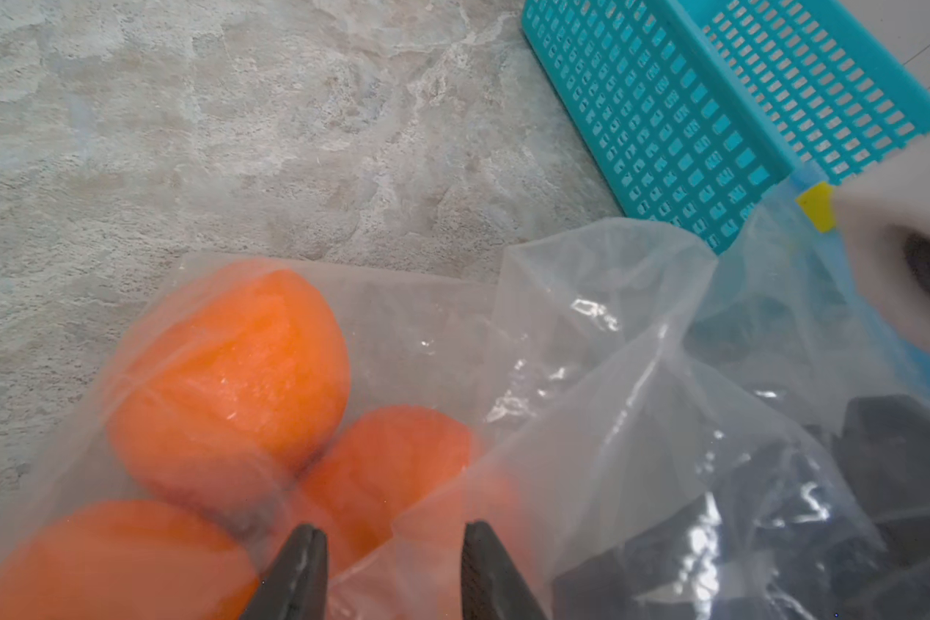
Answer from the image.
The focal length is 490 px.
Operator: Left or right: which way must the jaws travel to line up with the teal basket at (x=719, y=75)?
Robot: Right, I think.
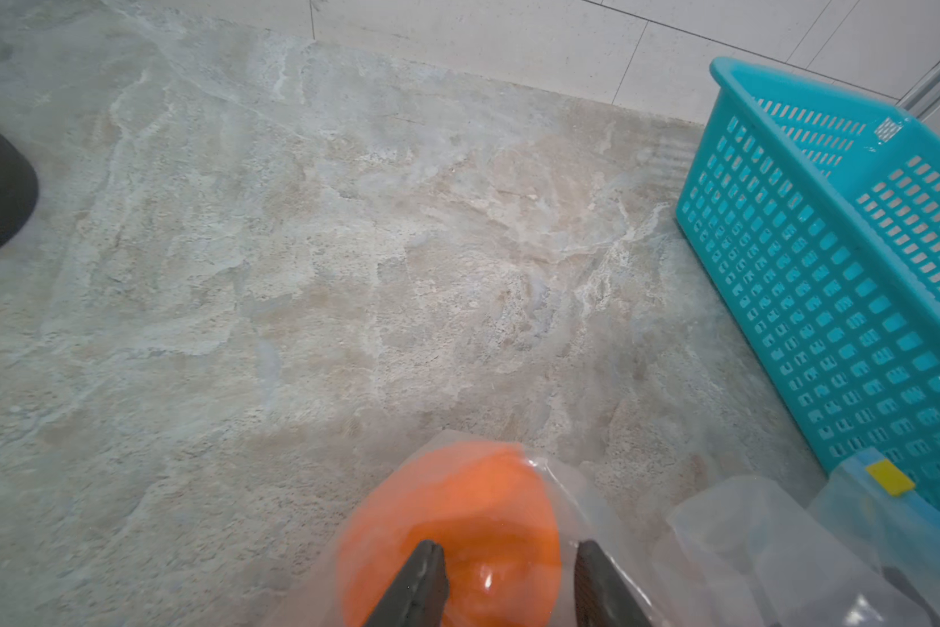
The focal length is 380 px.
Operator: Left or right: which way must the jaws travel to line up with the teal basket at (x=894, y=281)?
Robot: Right, I think.
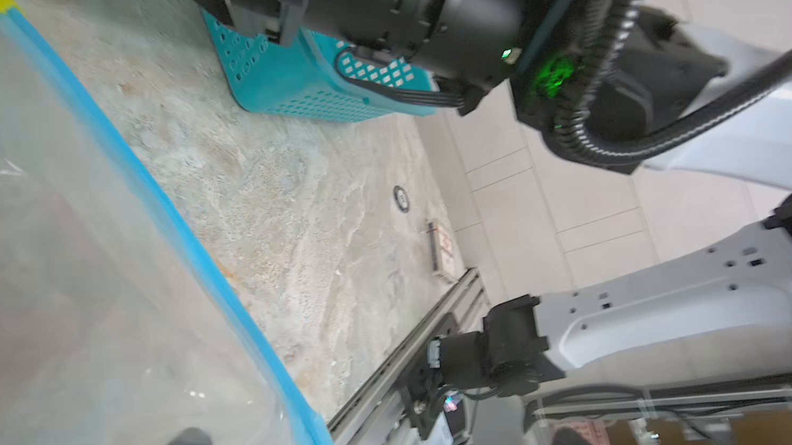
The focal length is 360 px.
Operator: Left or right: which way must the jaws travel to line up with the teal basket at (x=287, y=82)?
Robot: Left, I think.
